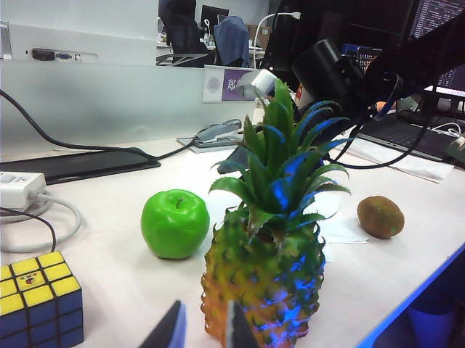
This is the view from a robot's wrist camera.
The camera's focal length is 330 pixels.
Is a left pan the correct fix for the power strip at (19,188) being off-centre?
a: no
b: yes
b
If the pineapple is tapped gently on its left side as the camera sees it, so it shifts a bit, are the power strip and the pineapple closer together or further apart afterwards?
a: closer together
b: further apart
b
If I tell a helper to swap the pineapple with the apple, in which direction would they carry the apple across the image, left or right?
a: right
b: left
a
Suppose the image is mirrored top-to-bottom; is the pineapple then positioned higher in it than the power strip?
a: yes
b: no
a
